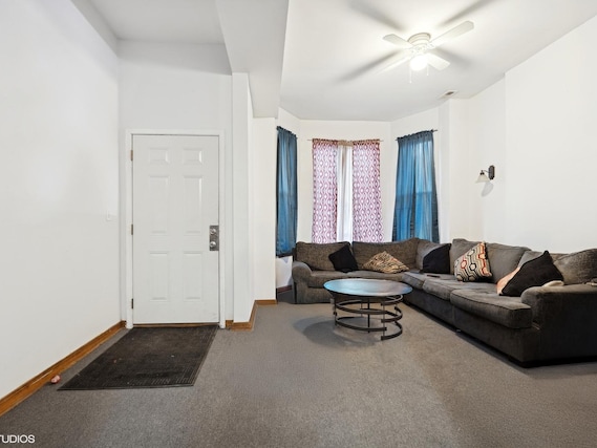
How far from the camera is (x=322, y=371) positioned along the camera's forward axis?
2.32m

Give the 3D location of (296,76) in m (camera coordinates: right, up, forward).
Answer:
(-0.03, 1.80, 3.87)

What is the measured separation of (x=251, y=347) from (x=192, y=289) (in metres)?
0.93

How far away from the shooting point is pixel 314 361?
2.50 meters

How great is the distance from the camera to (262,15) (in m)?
2.22

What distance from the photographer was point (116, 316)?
123 inches

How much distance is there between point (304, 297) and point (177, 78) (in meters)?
3.05

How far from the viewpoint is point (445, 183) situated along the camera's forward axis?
4.89m

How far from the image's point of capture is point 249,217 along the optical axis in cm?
343

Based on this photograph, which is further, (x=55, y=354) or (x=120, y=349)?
(x=120, y=349)

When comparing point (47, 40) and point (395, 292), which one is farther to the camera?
point (395, 292)

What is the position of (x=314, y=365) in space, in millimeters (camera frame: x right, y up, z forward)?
(115, -1079, 2428)

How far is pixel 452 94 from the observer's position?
4.61 metres

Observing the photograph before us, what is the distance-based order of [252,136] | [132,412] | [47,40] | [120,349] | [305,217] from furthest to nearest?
[305,217] → [252,136] → [120,349] → [47,40] → [132,412]

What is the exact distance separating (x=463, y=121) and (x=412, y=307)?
9.38 ft

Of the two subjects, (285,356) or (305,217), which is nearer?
(285,356)

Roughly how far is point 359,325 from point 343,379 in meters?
1.22

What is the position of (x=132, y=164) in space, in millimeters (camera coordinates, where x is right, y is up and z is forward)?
(-1707, 614, 3186)

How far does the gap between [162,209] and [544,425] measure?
3.32m

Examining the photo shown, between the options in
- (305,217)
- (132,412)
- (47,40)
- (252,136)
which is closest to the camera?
(132,412)

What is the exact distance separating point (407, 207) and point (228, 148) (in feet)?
10.8

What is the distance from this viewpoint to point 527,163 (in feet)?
12.4

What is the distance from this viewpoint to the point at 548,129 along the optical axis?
349 cm
